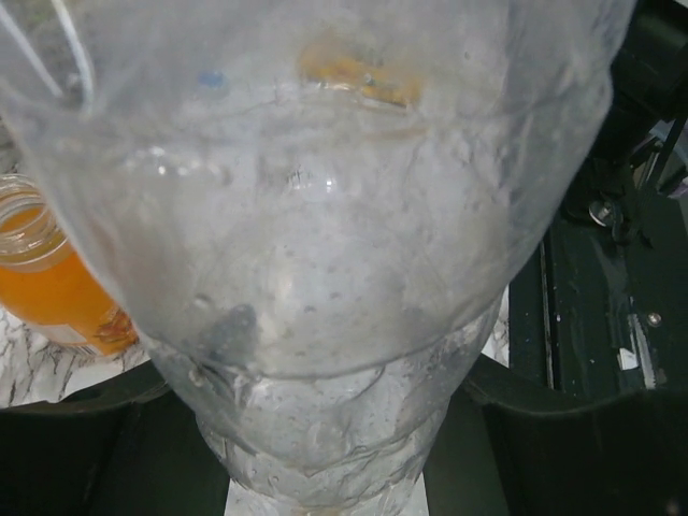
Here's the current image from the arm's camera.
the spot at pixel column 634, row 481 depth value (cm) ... 3.6
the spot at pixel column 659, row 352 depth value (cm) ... 30.8
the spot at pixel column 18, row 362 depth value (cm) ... 25.5
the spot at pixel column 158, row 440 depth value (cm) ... 7.4
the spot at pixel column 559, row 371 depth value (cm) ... 29.8
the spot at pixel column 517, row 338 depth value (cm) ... 30.8
